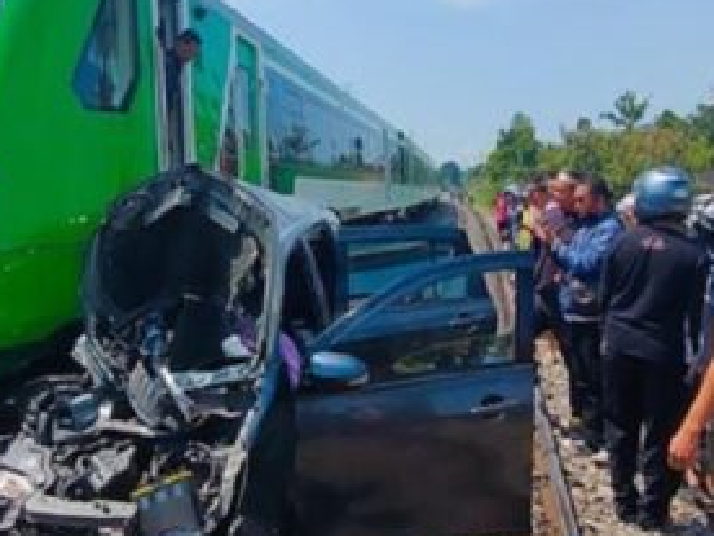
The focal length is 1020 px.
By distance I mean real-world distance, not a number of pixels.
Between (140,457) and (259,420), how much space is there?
1.57ft

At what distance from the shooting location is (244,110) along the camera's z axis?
9881 millimetres

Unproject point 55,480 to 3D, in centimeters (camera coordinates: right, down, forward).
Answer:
(-110, 77, 376)

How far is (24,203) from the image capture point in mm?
5832

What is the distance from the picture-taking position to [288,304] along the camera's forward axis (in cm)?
533

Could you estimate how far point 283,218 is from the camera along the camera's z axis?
494 cm

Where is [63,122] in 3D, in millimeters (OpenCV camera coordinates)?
(-1804, -888, 6133)

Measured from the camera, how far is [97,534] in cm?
347

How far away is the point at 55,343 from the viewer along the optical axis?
21.6ft

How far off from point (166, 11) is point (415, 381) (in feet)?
13.3

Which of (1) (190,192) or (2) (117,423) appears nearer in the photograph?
(2) (117,423)

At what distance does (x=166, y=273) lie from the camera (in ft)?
17.8

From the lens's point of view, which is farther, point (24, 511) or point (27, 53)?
point (27, 53)

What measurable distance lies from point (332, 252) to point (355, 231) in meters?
0.21

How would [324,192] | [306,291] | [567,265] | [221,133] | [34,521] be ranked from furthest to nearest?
1. [324,192]
2. [221,133]
3. [567,265]
4. [306,291]
5. [34,521]

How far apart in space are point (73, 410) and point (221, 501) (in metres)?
0.94

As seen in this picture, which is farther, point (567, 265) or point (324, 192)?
point (324, 192)

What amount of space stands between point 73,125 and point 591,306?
3.62 m

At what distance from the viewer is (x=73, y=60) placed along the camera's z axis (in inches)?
246

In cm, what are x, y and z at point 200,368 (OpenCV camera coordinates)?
(-74, 47, 485)

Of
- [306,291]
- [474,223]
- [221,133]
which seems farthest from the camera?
[474,223]

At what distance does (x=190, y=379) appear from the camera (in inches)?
169

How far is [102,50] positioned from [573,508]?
4030 mm
